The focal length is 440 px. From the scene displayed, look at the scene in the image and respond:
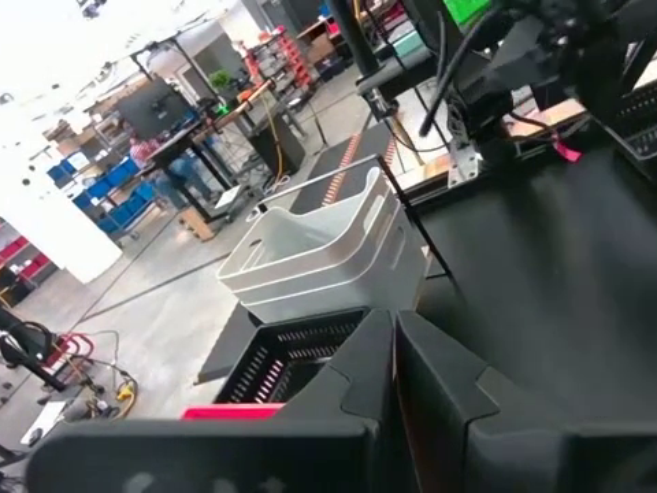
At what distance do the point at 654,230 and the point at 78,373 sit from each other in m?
3.565

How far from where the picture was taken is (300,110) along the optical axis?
5025 mm

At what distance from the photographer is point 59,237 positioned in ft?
15.688

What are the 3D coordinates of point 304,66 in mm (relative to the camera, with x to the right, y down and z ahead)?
(-260, -1999, 4953)

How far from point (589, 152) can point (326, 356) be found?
1.398 feet

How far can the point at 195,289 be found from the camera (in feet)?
11.858

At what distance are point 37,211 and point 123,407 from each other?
2.857m

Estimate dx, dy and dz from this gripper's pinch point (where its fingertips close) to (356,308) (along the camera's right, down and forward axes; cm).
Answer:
(1.1, 4.0, 32.1)

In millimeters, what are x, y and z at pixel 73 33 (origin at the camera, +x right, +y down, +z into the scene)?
(-2496, -2086, 4467)

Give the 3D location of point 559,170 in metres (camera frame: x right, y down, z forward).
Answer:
(0.305, -0.100, 0.568)

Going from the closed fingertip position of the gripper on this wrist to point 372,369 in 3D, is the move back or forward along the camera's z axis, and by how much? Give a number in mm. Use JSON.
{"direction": "back", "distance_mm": 36}

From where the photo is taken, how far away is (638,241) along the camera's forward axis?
1.346 feet

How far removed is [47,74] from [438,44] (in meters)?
4.983

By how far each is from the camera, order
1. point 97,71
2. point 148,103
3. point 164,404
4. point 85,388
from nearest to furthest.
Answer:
point 164,404 < point 85,388 < point 148,103 < point 97,71

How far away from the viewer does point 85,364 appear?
3422 mm

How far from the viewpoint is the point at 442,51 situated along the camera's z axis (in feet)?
1.878

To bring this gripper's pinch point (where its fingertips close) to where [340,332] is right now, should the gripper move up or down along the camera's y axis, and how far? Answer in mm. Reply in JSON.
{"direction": "down", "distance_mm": 68}

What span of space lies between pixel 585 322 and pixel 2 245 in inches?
226.40

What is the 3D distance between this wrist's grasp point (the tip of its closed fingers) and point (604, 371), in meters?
0.312

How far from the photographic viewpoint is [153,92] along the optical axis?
3.904m

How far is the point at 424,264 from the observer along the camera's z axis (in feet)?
1.695

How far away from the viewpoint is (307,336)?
47.3 centimetres

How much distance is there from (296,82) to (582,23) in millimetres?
4963

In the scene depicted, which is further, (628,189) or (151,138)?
(151,138)

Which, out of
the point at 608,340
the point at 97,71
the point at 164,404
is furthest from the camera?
the point at 97,71

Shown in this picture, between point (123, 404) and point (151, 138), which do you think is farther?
point (151, 138)
